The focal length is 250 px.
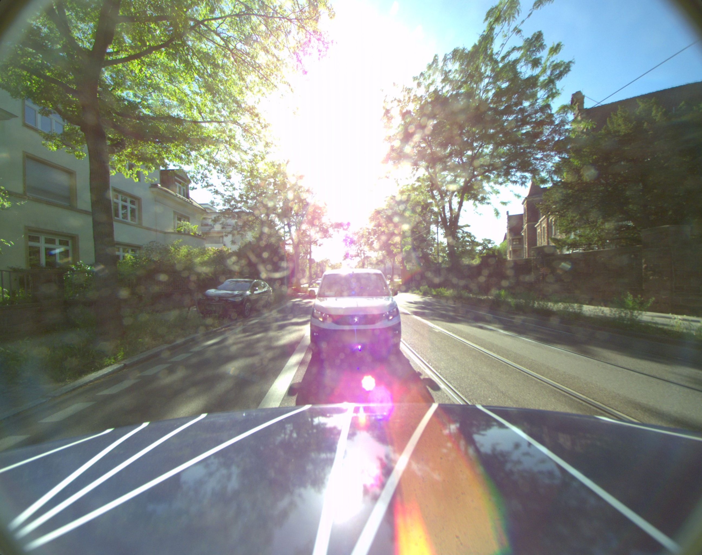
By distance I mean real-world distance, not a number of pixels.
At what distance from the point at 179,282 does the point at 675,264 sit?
19889mm

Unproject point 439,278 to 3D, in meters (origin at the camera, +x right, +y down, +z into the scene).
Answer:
(8.97, -0.12, 25.45)

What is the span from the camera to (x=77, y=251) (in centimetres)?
1245

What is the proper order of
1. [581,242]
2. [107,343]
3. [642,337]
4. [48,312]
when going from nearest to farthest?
[107,343]
[642,337]
[48,312]
[581,242]

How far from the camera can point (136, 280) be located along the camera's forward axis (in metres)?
9.98

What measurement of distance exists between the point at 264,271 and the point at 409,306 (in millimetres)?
18793

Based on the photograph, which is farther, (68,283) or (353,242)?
(353,242)

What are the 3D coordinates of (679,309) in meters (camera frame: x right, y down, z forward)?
(10.07, 0.90, 7.59)

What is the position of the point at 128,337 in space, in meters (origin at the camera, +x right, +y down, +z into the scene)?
(-5.19, 1.33, 5.72)

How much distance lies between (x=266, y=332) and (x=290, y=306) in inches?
284

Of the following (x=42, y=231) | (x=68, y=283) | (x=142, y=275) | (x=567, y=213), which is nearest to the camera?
(x=68, y=283)

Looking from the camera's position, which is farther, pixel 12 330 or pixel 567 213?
pixel 567 213

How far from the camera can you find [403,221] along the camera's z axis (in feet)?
80.5

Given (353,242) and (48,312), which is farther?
(353,242)

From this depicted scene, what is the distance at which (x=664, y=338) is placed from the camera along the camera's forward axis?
5638 millimetres

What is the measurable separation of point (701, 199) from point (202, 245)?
3070cm

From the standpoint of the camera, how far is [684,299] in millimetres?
7466

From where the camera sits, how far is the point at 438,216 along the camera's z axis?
15.3 meters

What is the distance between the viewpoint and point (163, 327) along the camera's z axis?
6741mm

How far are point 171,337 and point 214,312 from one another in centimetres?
280

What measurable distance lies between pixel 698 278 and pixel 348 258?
66722mm

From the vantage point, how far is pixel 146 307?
1035 centimetres

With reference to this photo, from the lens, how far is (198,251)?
67.9 ft
